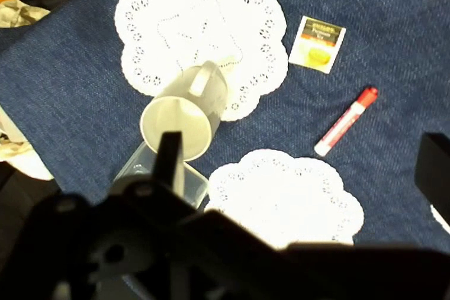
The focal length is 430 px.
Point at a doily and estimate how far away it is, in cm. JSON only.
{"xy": [196, 16], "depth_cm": 58.4}
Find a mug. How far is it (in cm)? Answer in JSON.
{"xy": [186, 109], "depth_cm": 51.8}
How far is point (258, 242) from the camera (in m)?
0.09
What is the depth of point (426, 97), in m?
0.57
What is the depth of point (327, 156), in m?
0.63
